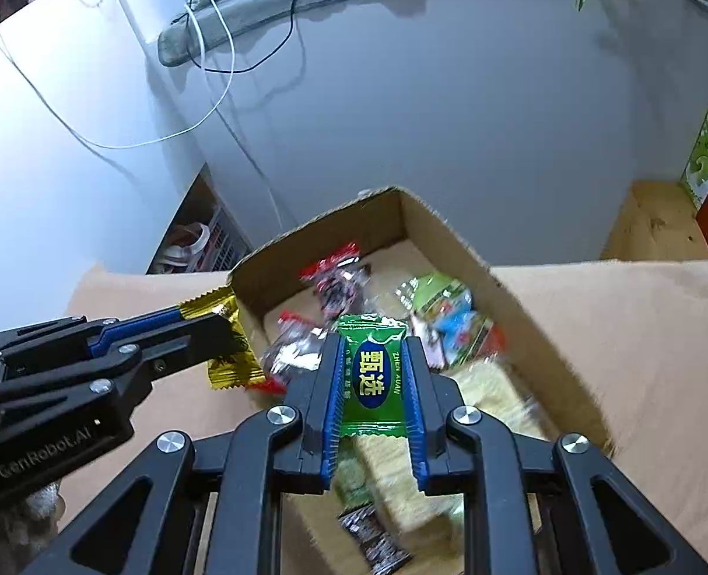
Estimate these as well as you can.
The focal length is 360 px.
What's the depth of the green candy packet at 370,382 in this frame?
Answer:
About 120 millimetres
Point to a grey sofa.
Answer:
Not visible
